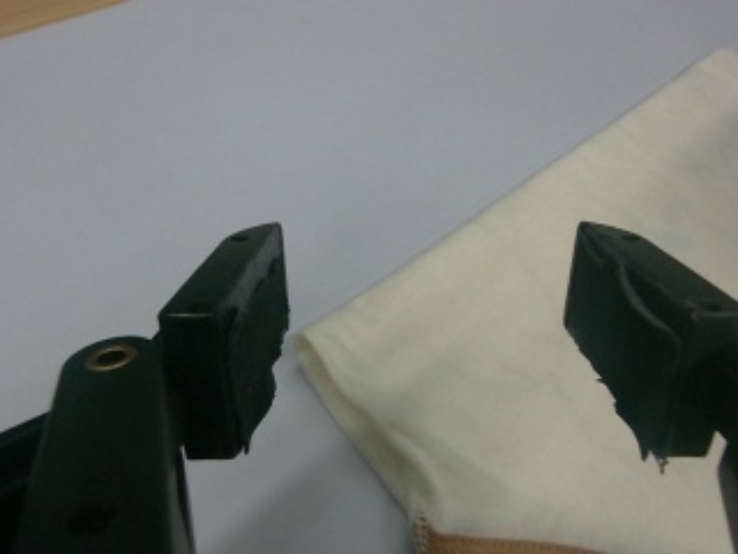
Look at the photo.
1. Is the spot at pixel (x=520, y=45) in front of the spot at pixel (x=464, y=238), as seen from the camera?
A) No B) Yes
A)
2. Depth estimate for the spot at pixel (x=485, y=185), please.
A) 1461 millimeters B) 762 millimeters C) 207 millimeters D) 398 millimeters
C)
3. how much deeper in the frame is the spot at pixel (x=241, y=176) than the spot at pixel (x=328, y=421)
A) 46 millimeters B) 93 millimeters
A)
